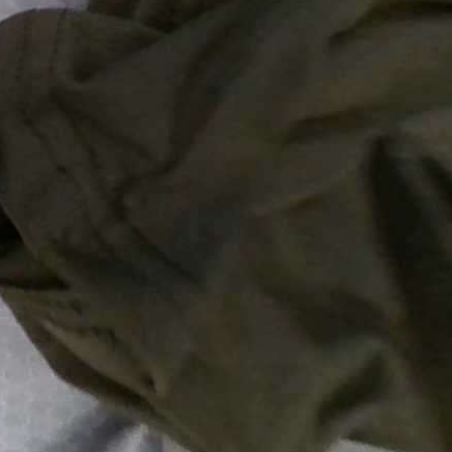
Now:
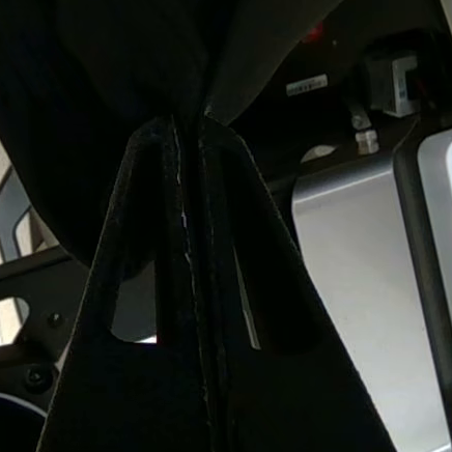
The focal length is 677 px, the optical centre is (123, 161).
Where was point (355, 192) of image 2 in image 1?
out of view
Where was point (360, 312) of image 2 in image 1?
out of view
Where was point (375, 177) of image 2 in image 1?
out of view
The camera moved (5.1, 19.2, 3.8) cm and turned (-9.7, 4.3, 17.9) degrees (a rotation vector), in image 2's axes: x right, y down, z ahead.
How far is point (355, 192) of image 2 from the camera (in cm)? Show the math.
Match in image 1: out of view, so can't triangulate
Depth by eye ≈ 27.5 cm
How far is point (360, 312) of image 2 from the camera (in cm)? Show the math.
Match in image 1: out of view, so can't triangulate
Depth by eye ≈ 28.0 cm
